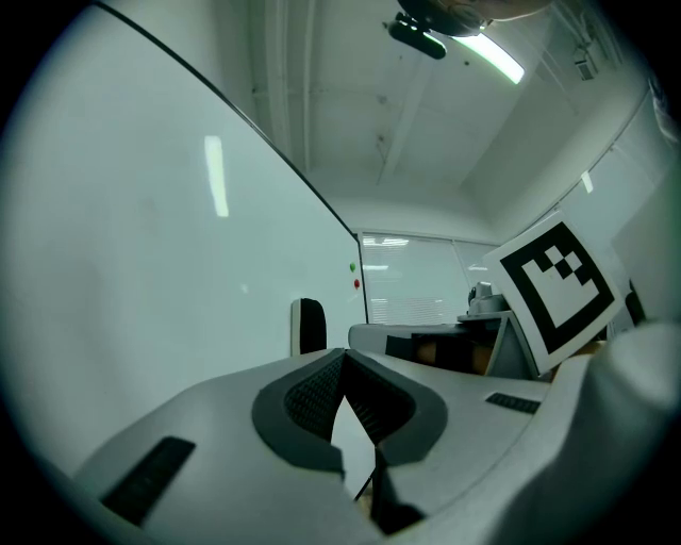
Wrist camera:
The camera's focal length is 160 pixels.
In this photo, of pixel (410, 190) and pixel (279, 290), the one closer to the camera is pixel (279, 290).
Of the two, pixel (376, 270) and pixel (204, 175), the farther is pixel (376, 270).
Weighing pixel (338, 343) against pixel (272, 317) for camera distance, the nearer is pixel (272, 317).
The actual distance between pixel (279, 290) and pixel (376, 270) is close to 1381 millimetres.
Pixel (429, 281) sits 1580 millimetres from the camera.
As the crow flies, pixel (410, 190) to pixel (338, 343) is 2455 millimetres.
